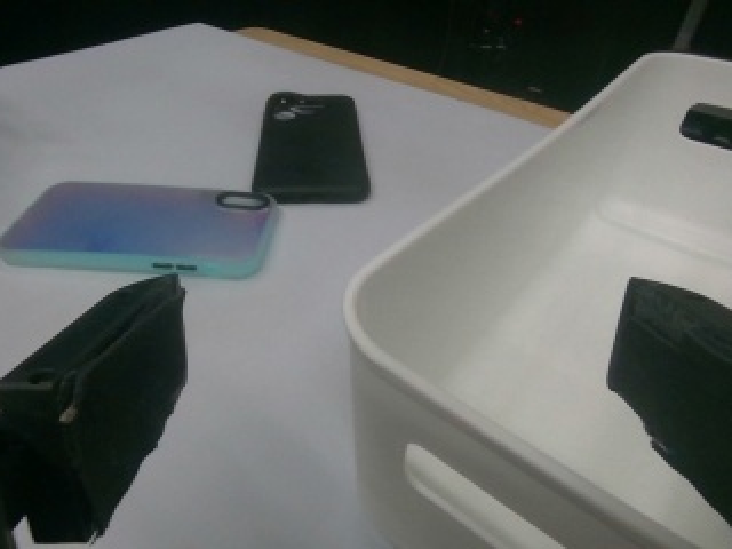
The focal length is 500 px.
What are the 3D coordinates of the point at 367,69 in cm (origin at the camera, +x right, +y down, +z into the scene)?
(0.1, -23.3, 56.4)

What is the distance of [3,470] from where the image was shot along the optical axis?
0.06 m

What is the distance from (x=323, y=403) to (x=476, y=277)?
3.17 inches

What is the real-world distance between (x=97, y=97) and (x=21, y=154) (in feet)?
0.38

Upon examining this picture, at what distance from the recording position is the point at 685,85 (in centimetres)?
27.2

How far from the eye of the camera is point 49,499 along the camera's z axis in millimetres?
62

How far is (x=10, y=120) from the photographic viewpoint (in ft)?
1.32

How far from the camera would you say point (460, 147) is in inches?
15.27

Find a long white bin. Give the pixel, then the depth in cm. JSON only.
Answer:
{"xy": [561, 284], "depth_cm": 26.5}

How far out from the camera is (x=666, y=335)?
8.0 cm

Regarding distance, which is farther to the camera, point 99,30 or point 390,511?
point 99,30

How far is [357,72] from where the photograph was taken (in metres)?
0.51

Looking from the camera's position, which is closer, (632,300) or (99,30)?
(632,300)

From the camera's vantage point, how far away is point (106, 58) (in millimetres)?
525

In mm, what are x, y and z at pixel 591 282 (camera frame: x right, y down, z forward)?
(120, 4, 268)

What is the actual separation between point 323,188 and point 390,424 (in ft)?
0.75

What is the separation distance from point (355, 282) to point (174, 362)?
0.154 ft

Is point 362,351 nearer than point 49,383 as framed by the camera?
No
